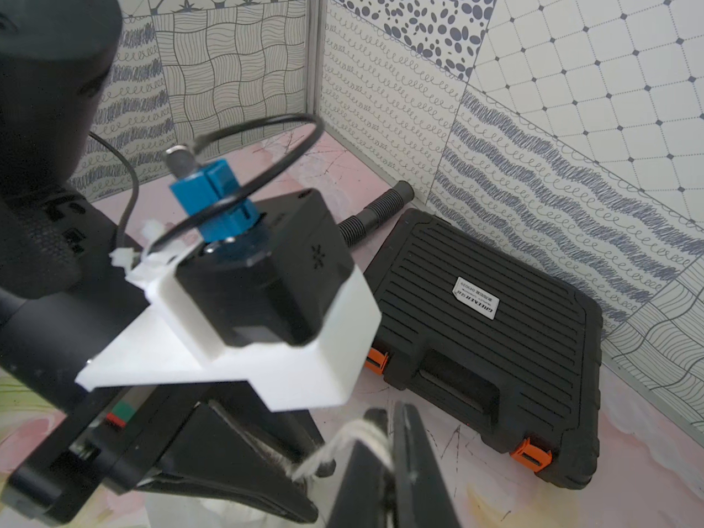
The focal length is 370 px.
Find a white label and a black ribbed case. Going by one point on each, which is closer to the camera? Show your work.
White label: at (471, 294), depth ≈ 57.5 cm
Black ribbed case: at (508, 371), depth ≈ 50.1 cm
Depths: 50.1 < 57.5
Closer to the camera: black ribbed case
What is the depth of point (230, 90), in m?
0.782
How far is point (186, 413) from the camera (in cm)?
12.5
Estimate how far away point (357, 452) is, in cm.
7.7
